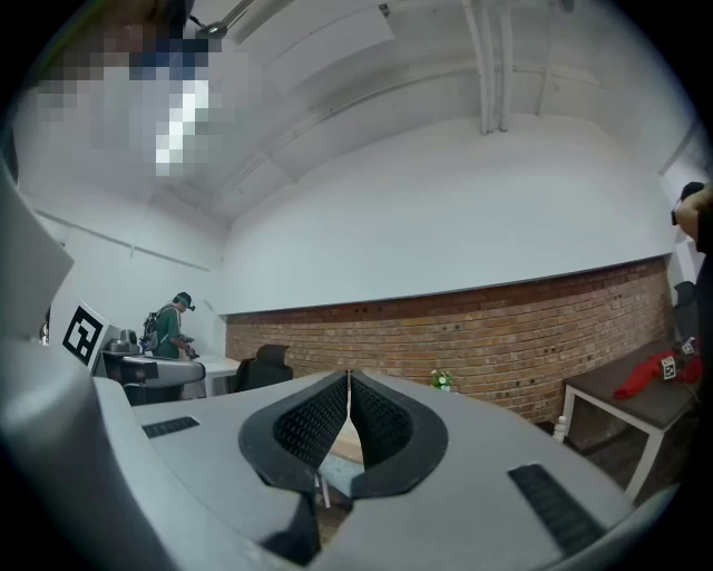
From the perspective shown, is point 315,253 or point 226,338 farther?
point 226,338

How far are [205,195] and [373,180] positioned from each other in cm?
265.6

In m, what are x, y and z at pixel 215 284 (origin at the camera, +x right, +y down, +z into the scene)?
(-2.209, -0.014, 2.278)

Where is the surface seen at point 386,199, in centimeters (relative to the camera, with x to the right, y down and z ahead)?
(26.8, -71.1, 128.4)

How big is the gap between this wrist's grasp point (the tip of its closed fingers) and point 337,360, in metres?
1.35

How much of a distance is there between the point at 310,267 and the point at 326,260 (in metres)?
0.18

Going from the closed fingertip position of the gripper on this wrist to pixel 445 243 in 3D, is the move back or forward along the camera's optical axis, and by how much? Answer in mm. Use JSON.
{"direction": "forward", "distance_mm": 912}

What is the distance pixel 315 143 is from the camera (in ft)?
4.97

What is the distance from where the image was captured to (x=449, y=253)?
99.4cm

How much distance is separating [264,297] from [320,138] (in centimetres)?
182.1

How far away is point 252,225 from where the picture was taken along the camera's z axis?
2171mm

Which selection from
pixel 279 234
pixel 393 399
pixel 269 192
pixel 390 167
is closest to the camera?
pixel 393 399

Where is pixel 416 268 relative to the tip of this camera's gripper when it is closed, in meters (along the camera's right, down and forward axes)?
(0.421, -0.169, 0.966)

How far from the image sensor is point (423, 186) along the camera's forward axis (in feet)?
3.82

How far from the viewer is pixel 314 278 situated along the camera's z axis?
142.2cm

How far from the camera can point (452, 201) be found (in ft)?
3.43

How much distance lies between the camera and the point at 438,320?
106.9 centimetres

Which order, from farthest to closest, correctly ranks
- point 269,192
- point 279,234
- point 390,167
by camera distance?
point 269,192, point 279,234, point 390,167

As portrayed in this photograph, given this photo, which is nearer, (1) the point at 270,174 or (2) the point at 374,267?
(2) the point at 374,267

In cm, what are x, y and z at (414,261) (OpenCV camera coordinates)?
(41.2, -16.2, 108.3)

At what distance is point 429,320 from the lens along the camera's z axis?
3.595ft

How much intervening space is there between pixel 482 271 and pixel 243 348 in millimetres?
2641

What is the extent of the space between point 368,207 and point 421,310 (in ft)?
3.03

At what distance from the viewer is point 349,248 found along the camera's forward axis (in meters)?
1.33

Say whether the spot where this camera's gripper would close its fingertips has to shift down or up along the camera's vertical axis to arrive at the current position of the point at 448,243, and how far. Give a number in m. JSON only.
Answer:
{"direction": "up", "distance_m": 0.330}

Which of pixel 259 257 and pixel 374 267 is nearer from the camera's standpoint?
pixel 374 267

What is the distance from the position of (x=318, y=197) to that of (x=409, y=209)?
0.99 m
